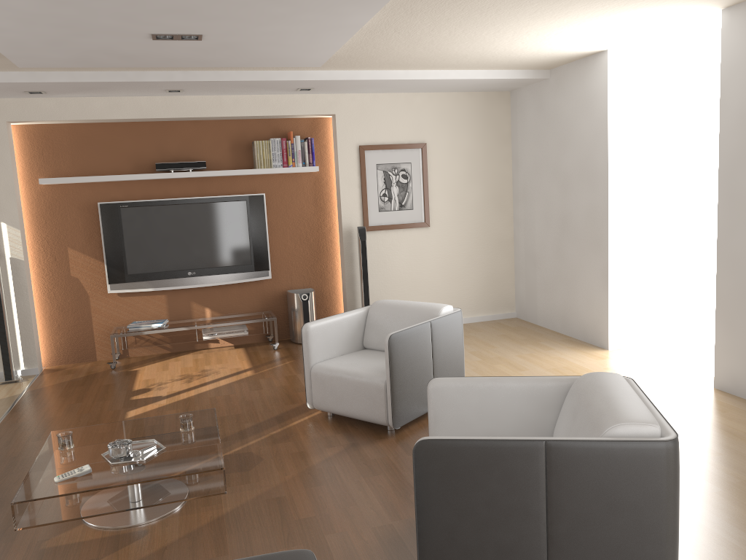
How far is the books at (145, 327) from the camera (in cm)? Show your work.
Opposite edges: (127, 327), (167, 324)
Actual size: about 39.4 cm
Size in the image = sqrt((167 - 127)^2 + (327 - 324)^2) = 40 px
Focal length: about 650 px
Distance = focal length * actual size / size in the image = 650 * 39.4 / 40 = 640.2 cm
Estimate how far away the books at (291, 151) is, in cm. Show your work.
Opposite edges: (290, 131), (292, 167)
Actual size: about 36.9 cm
Size in the image = sqrt((292 - 290)^2 + (167 - 131)^2) = 36 px
Distance = focal length * actual size / size in the image = 650 * 36.9 / 36 = 666.2 cm
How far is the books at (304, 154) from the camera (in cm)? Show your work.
Opposite edges: (303, 139), (305, 166)
Actual size: about 28.1 cm
Size in the image = sqrt((305 - 303)^2 + (166 - 139)^2) = 27 px
Distance = focal length * actual size / size in the image = 650 * 28.1 / 27 = 676.5 cm
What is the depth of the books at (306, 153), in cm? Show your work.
Opposite edges: (305, 141), (307, 166)
Actual size: about 26.8 cm
Size in the image = sqrt((307 - 305)^2 + (166 - 141)^2) = 25 px
Distance = focal length * actual size / size in the image = 650 * 26.8 / 25 = 696.8 cm
